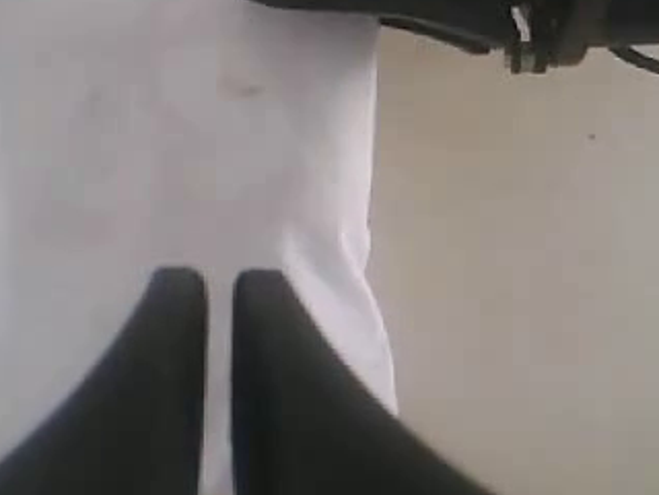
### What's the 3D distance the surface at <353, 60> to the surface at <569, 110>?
About 11.5 cm

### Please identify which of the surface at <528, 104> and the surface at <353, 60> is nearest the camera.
The surface at <353, 60>

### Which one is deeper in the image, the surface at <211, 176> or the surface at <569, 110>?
The surface at <569, 110>

